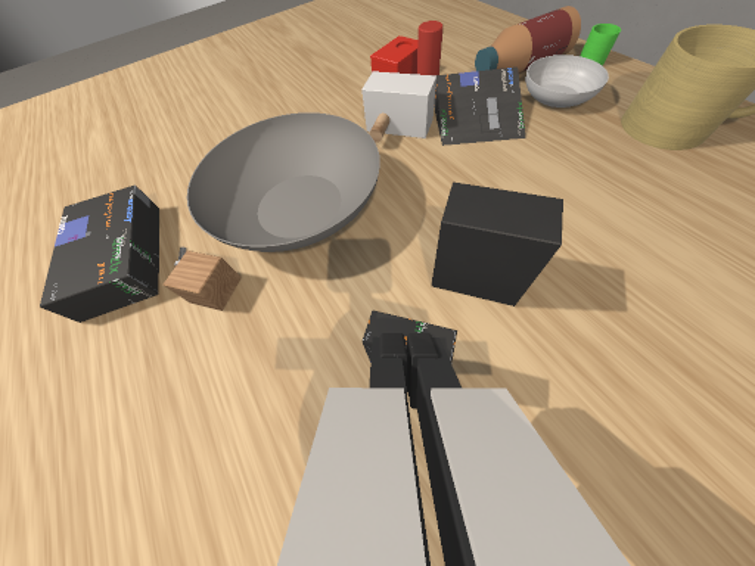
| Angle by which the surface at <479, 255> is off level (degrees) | 90 deg |
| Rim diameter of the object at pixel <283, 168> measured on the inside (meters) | 0.181m |
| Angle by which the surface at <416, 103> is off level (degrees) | 90 deg |
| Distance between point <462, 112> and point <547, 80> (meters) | 0.146m |
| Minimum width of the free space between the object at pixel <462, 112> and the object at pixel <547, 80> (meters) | 0.014m |
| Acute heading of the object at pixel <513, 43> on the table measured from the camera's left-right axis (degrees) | 28 deg |
